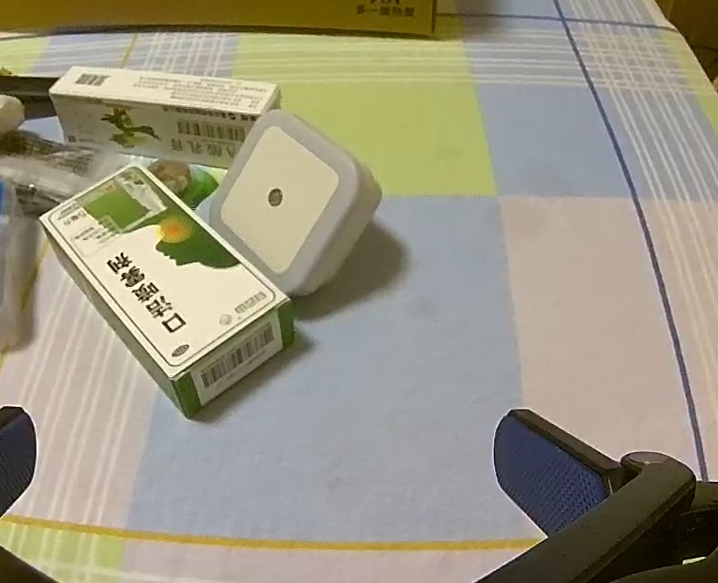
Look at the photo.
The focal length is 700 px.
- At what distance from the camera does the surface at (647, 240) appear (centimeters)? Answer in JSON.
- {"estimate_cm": 32.3}
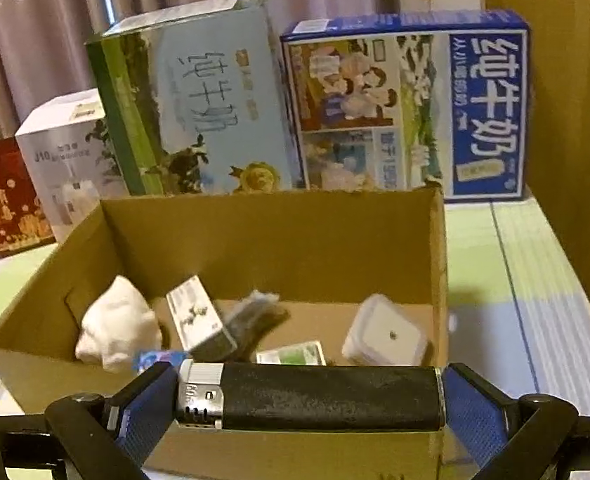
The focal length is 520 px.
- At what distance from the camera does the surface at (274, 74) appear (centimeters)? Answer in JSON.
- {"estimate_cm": 53.6}
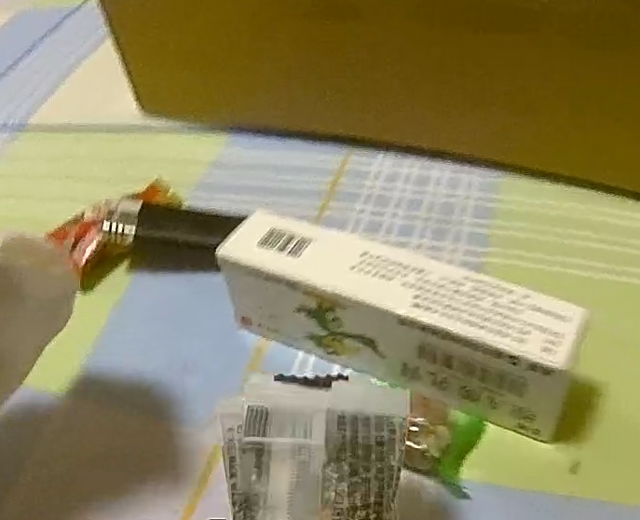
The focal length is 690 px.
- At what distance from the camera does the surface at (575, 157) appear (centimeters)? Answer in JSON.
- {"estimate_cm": 28.9}
